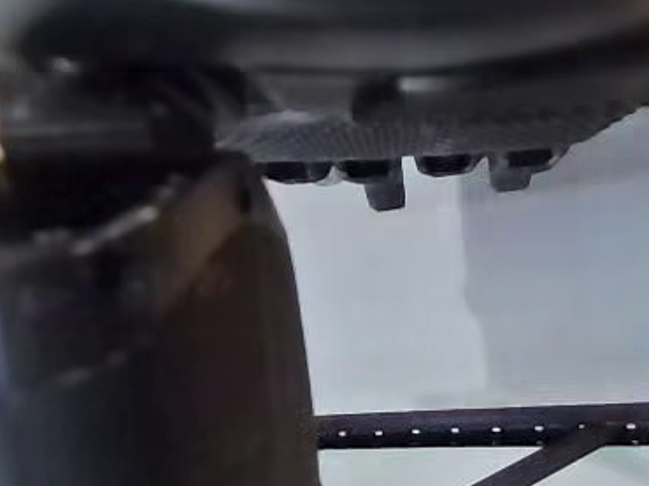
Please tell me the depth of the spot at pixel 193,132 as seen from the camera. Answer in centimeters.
The camera is 6.9 centimeters from the spot at pixel 193,132.

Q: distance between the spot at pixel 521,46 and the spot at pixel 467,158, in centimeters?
I get 4.3 centimeters.

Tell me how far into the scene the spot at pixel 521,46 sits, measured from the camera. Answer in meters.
I'd say 0.064 meters.

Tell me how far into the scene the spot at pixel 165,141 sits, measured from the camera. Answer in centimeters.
Somewhere near 6.6 centimeters.

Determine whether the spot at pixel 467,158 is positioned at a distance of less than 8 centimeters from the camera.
No.

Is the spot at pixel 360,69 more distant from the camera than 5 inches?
No.

